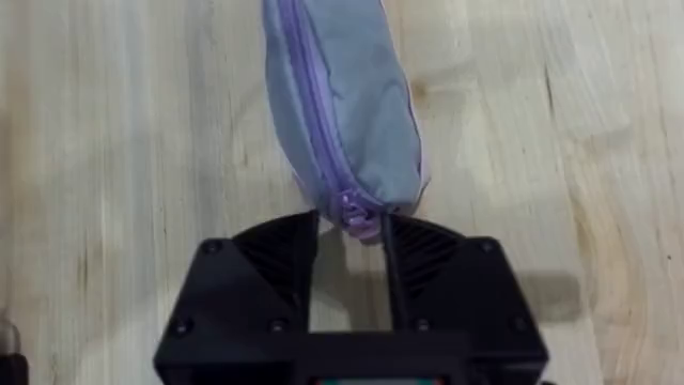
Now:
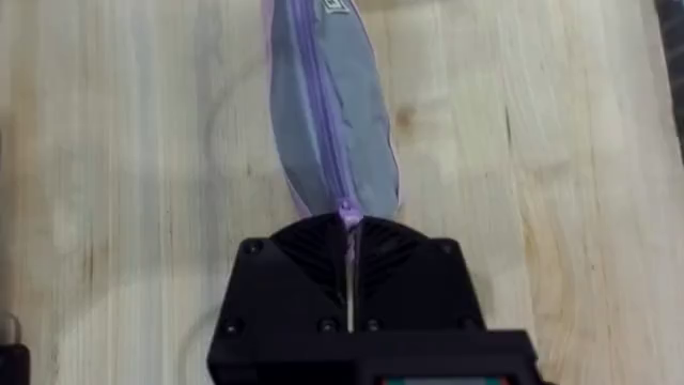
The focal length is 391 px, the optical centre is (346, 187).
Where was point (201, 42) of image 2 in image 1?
[191, 22]
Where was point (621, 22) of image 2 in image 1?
out of view
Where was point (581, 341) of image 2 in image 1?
[659, 352]
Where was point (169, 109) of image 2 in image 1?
[160, 98]
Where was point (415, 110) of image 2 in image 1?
[431, 79]
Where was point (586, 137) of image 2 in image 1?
[651, 95]
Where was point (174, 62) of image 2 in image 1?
[164, 47]
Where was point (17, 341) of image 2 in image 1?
[17, 351]
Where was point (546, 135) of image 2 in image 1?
[598, 96]
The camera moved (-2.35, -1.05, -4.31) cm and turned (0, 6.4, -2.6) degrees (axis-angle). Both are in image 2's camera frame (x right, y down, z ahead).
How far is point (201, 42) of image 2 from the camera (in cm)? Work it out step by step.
Match in image 1: (191, 22)
Lens distortion: small
With the camera's turn undone = (191, 22) rotated by (0, -6.4, 2.6) degrees = (146, 5)
Disparity in x = 146 - 201 = -55 px
Pixels from centre = 146 - 346 = -200 px
Depth = (focal length * move right - pixels from centre * move ahead) / disparity = (391 * (-2.35) - (-200) * (-4.31)) / (-55) = (-918.85 - 862) / (-55) = -1780.85 / (-55) = 32.4 cm
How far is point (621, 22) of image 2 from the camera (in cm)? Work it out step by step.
Match in image 1: out of view, so can't triangulate
Depth: about 32.8 cm
